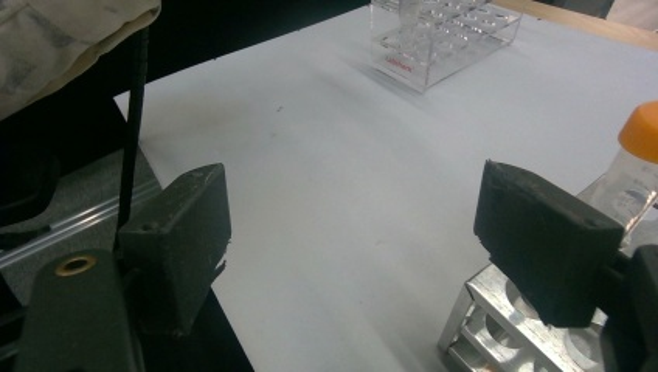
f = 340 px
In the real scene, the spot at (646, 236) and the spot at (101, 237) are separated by one hundred twenty-nine centimetres, point to point.
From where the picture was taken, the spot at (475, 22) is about thirty-seven centimetres away.
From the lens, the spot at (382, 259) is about twenty-two centimetres away.
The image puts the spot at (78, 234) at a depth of one hundred ten centimetres.
